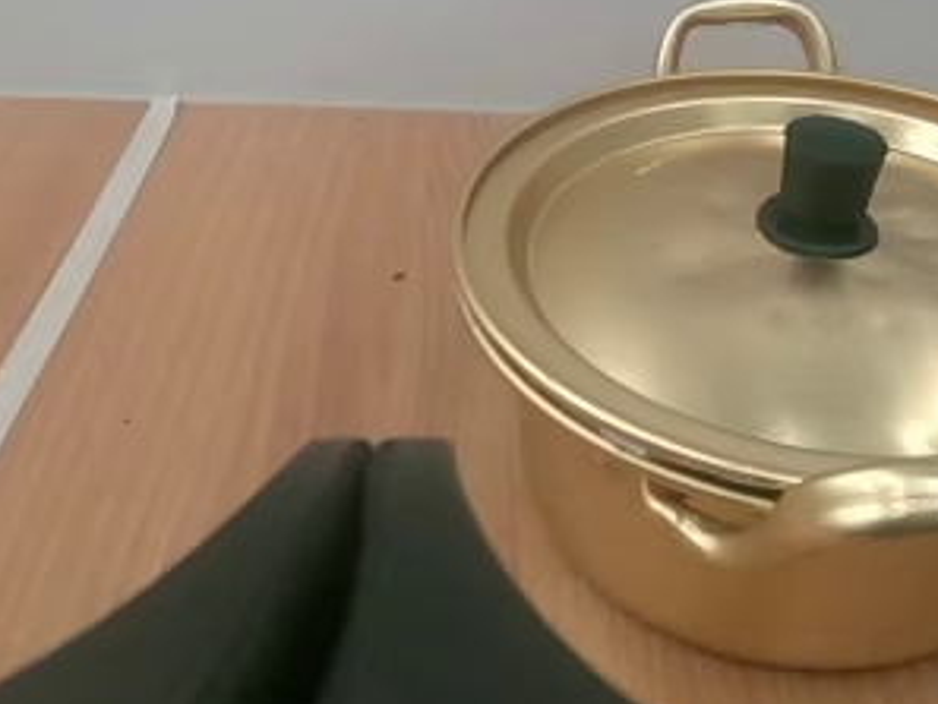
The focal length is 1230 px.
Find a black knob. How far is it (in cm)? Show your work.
Location: (832, 162)
Edges: (815, 253), (829, 119)
Size in the image = √((829 - 815)² + (253 - 119)²) = 135 px
Actual size ≈ 3.0 cm
Depth = focal length · actual size / size in the image = 1230 · 3.0 / 135 = 27.3 cm
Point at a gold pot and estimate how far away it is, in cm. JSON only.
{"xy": [838, 342], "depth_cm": 25.6}
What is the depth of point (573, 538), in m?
0.28
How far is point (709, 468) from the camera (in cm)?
22.3
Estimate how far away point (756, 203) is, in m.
0.29
